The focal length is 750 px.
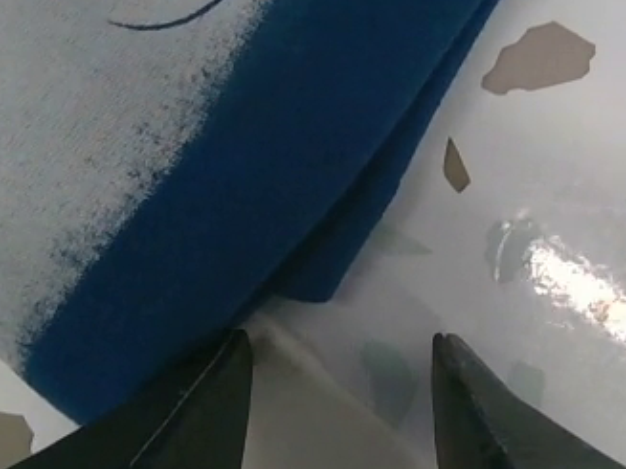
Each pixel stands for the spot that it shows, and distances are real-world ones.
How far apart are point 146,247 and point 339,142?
0.04 meters

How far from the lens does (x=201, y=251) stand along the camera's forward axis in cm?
11.9

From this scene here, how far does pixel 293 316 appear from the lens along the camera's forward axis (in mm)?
156

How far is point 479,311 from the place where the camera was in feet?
0.49

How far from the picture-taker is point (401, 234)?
0.15 meters

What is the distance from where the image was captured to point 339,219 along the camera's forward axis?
0.435 ft

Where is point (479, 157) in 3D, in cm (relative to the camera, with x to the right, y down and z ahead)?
(3.4, -1.5, 14.8)

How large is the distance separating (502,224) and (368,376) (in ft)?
0.14

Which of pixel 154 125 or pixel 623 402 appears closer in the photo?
pixel 154 125

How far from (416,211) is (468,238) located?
0.039 ft

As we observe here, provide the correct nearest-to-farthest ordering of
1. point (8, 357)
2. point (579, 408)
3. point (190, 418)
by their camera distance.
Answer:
point (190, 418) → point (8, 357) → point (579, 408)

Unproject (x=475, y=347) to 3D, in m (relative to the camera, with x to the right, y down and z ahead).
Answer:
(0.033, 0.023, 0.150)

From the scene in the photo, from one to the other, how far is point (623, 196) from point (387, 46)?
0.06m

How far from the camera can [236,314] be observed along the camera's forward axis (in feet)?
0.42

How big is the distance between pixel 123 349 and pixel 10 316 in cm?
1.8

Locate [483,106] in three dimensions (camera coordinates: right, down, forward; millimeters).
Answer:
(34, -26, 147)

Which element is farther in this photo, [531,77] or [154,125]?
[531,77]

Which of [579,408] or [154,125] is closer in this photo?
[154,125]

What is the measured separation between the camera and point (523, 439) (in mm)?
89

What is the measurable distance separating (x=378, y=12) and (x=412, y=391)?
77mm

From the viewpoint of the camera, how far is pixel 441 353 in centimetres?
12.8

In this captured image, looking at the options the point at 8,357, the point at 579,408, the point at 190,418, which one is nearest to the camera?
the point at 190,418

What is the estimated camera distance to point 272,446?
0.16 m
